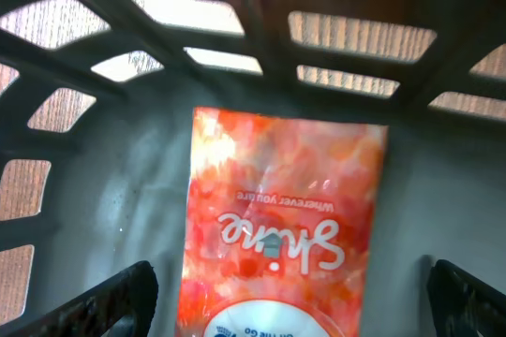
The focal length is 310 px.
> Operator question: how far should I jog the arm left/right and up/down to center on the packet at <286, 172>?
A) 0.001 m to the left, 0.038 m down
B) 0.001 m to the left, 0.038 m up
B
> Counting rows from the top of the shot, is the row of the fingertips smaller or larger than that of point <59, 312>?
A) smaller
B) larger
A
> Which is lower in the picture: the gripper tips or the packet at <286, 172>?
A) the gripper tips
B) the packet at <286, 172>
A
